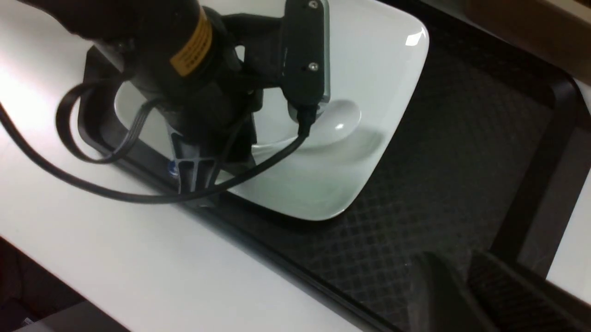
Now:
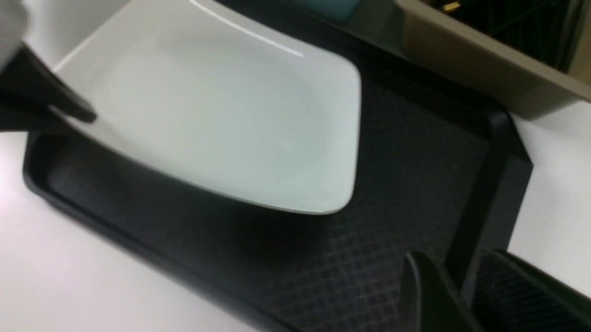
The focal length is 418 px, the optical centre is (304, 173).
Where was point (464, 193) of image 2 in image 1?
[521, 166]
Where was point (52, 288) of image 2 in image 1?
[105, 237]
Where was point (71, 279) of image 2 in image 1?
[122, 229]
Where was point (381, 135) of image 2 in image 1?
[435, 102]
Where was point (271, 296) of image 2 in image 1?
[315, 258]
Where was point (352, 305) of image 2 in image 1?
[396, 273]
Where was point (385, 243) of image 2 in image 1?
[434, 213]
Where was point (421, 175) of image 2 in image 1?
[476, 145]
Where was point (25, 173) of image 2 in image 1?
[79, 125]
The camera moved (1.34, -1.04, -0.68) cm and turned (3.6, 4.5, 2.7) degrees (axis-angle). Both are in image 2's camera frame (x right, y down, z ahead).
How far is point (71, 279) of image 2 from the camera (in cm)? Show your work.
Match in image 1: (122, 229)
Lens distortion: small
With the camera's turn undone = (122, 229) rotated by (-3.6, -4.5, -2.7) degrees = (83, 269)
Shift in x = 83 - 71 = 12 px
Pixels from centre = 83 - 304 = -221 px
Depth = (focal length · move right - pixels from centre · move ahead) / shift = (418 · 1.34 - (-221) · (-0.68)) / 12 = (560.12 - 150.28) / 12 = 409.84 / 12 = 34.2 cm
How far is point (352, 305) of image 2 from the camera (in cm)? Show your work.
Match in image 1: (396, 273)
Lens distortion: small
With the camera's turn undone = (396, 273) rotated by (-3.6, -4.5, -2.7) degrees = (369, 296)
Shift in x = 369 - 352 = 17 px
Pixels from centre = 369 - 304 = 65 px
Depth = (focal length · move right - pixels from centre · move ahead) / shift = (418 · 1.34 - 65 · (-0.68)) / 17 = (560.12 - (-44.2)) / 17 = 604.32 / 17 = 35.5 cm
